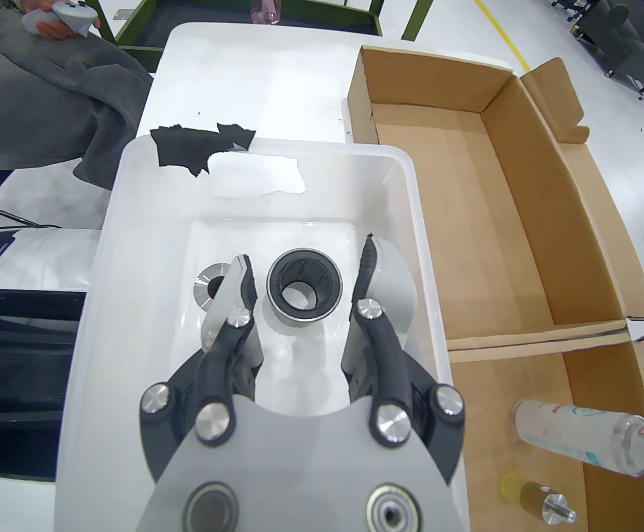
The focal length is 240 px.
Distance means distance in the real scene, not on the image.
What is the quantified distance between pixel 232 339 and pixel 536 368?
308 mm

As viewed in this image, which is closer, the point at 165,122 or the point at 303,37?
the point at 165,122

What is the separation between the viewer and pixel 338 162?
0.179m

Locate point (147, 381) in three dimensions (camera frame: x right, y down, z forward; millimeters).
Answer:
(-134, 100, 190)

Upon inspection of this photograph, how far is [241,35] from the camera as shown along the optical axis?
351 millimetres

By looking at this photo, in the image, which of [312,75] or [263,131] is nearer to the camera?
[263,131]

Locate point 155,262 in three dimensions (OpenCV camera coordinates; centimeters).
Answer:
(-13.5, 0.4, 20.5)

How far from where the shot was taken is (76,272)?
1.426 ft

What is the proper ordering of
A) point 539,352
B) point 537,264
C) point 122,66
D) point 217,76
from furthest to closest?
1. point 122,66
2. point 217,76
3. point 537,264
4. point 539,352

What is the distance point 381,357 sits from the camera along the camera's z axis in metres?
0.073

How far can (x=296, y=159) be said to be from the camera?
0.573 ft

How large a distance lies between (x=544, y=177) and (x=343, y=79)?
0.289m

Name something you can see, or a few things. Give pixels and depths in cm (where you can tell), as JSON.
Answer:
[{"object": "cardboard boxes", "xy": [503, 212], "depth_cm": 28.5}, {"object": "clear bin", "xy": [126, 227]}, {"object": "upright black bushing", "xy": [329, 292], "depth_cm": 16.5}]

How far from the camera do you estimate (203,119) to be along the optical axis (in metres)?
0.291

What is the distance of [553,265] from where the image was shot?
0.246m

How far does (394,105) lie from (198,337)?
37.4 centimetres

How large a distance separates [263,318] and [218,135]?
0.499 ft

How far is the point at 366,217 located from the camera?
0.240 meters
